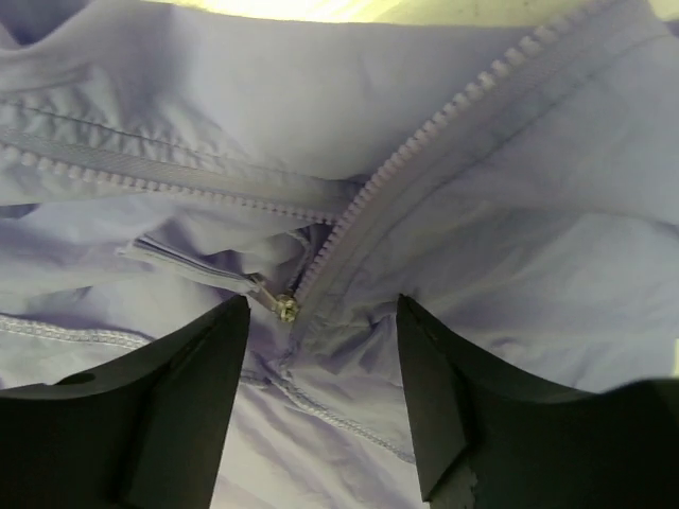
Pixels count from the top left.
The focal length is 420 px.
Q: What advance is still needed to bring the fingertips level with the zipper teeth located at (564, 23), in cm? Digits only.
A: 3.8
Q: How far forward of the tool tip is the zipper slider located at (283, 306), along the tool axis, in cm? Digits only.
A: 0.7
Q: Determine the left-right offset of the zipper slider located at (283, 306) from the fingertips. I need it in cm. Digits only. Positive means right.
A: -1.6
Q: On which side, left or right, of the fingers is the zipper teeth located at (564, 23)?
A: right
